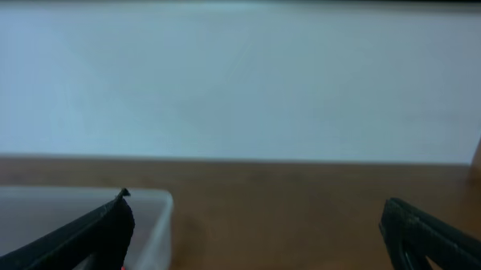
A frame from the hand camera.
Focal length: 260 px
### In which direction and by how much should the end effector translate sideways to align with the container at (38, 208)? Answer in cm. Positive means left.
+30.1

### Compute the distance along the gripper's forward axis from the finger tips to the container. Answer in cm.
20.2

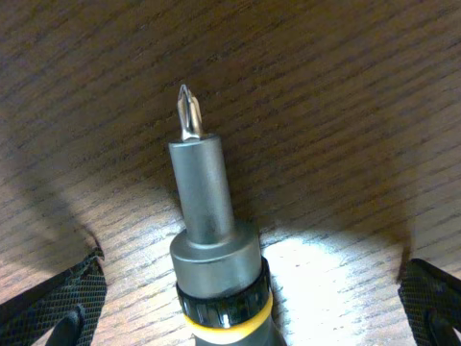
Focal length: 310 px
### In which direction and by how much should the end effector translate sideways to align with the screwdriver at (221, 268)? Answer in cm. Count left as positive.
+0.6

